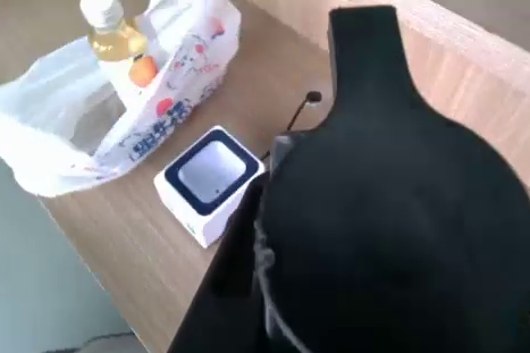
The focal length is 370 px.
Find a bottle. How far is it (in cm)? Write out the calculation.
Pixel: (117, 40)
Endpoints: (98, 58), (140, 32)
Size in pixels = sqrt((140 - 98)**2 + (58 - 32)**2) = 49 px
Real size ~ 5.7 cm
Depth = focal length * real size / size in pixels = 370 * 5.7 / 49 = 43.0 cm
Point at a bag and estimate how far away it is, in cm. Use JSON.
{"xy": [52, 123], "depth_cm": 48.0}
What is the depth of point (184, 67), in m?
0.477
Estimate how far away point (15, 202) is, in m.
1.300
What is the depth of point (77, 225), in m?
0.450
